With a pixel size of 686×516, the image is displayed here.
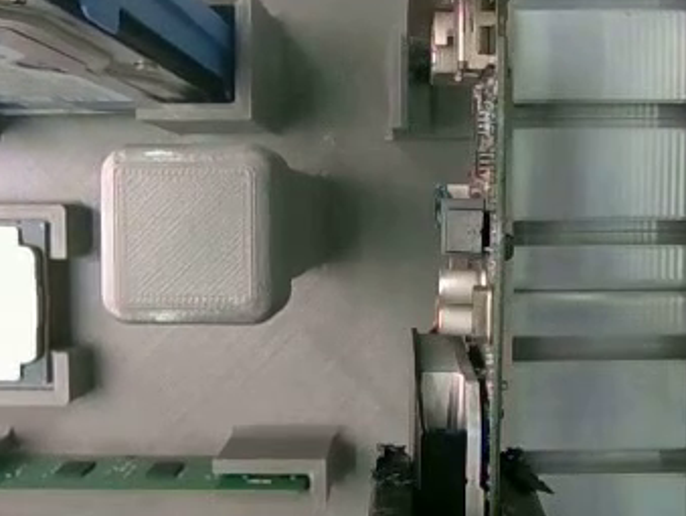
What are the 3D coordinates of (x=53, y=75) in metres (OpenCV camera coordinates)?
(-0.069, -0.044, 0.195)

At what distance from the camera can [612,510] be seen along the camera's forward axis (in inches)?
10.62

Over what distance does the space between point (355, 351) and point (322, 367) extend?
12mm

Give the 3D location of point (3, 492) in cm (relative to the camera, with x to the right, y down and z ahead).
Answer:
(-10.3, 7.2, 25.4)

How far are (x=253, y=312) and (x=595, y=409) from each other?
0.177 metres

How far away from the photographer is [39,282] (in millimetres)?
263

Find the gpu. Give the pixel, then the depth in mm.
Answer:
[472,231], 146 mm

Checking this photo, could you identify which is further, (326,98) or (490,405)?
(326,98)

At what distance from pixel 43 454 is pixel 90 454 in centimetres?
1.5

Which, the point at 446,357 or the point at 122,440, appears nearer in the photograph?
the point at 446,357

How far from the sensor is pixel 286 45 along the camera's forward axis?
0.871ft

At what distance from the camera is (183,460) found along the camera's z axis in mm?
272

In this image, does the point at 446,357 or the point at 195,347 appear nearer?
the point at 446,357

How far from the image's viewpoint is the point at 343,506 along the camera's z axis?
0.894 feet

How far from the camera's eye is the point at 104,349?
27.7cm

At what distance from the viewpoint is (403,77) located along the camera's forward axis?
0.731 feet

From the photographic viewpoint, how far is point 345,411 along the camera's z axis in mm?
272

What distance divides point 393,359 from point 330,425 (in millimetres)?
31
